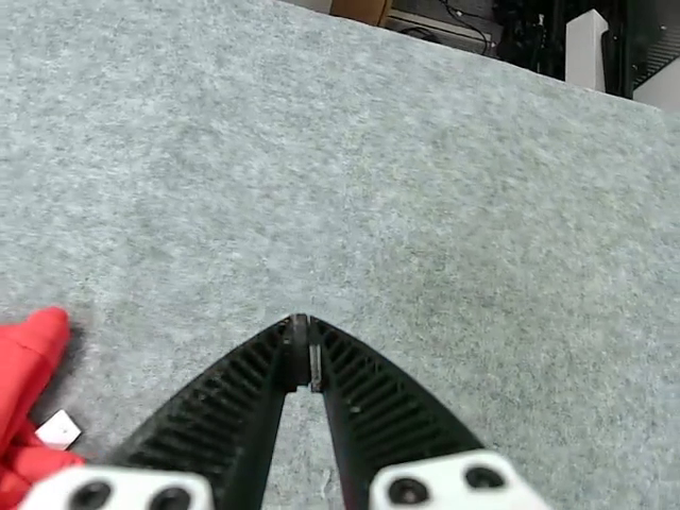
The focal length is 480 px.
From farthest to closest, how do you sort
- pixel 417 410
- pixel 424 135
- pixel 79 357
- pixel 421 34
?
pixel 421 34 > pixel 424 135 > pixel 79 357 > pixel 417 410

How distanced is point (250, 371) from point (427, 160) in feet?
0.69

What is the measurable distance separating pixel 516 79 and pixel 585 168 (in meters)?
0.07

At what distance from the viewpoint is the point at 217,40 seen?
297 mm

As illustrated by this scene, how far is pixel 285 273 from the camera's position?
0.855ft

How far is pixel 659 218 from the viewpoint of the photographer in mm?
285

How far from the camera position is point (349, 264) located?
26.3 cm

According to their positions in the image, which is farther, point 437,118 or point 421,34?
point 421,34

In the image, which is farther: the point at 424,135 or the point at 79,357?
the point at 424,135

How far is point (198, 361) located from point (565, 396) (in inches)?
7.51

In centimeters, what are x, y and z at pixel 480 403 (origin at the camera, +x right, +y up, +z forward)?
(7.8, -7.9, 24.8)

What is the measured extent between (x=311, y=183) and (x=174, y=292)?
0.316ft

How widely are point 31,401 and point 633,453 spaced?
0.966ft

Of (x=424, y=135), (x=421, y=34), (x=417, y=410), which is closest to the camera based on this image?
(x=417, y=410)

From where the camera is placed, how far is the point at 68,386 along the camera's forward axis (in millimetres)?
238

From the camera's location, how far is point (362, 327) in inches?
10.02

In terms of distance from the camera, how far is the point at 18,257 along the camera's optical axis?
255 mm

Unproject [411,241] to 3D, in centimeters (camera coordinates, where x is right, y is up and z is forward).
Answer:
(4.7, 0.4, 26.9)

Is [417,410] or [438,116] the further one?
[438,116]

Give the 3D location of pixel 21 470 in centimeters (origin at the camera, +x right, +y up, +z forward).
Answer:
(-13.1, -9.5, 20.6)

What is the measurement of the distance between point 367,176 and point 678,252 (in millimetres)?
185

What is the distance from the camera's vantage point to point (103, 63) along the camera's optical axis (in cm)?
28.9

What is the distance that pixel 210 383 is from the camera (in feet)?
0.33
